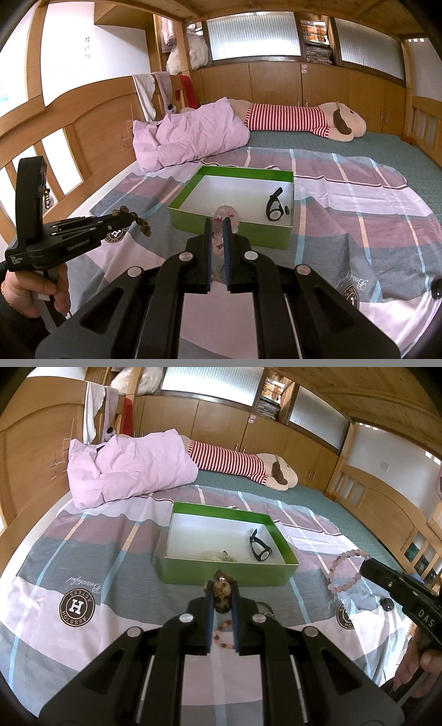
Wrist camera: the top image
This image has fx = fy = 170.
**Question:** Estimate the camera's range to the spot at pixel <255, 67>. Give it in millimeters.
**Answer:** Close to 1016 mm.

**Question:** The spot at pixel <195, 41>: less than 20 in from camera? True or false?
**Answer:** False

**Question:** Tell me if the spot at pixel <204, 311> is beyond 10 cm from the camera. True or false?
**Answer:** True

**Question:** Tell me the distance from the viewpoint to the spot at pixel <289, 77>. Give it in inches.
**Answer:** About 38.5 in.

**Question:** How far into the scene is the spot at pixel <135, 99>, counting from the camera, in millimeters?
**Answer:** About 715 mm from the camera.

